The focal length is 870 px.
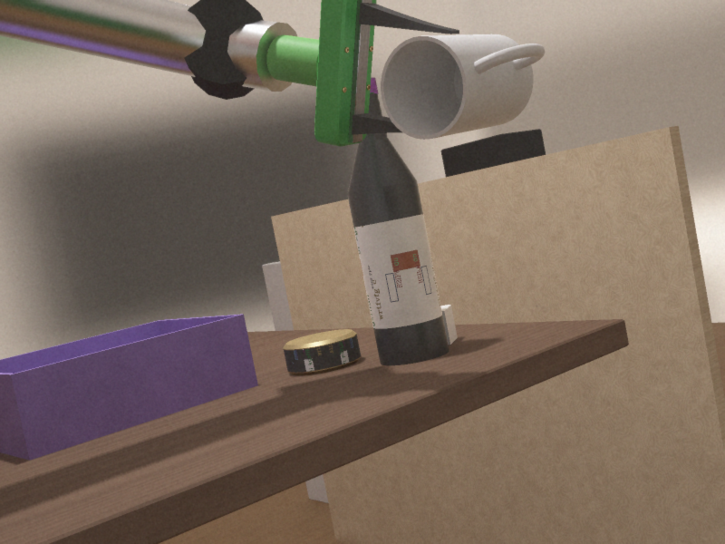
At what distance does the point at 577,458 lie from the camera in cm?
118.4

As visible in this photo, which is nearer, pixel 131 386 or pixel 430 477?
pixel 131 386

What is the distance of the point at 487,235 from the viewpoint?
4.047 feet

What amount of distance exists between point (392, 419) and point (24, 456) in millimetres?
349

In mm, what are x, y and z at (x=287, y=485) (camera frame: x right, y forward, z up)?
(-56, 651, -160)

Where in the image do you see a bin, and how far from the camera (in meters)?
[119,381], 0.853 meters

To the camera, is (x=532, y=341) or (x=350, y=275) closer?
(x=532, y=341)

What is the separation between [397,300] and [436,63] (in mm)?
263

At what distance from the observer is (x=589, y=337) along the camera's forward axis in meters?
0.889

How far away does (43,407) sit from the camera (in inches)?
31.68

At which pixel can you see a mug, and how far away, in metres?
(437, 82), 0.754 metres

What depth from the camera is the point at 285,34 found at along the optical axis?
817mm

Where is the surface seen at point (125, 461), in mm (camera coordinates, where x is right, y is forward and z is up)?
(-194, 713, -155)

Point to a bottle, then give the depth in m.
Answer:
(394, 252), 0.898 m

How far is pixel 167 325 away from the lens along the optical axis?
42.54 inches

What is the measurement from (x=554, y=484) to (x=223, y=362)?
1.809 feet

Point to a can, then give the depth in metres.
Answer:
[322, 352], 0.948 metres

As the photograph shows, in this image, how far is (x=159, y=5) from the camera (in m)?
0.788

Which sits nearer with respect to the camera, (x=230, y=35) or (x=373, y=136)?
(x=230, y=35)

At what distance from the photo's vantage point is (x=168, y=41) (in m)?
0.792

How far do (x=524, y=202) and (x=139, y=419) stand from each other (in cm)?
58.7
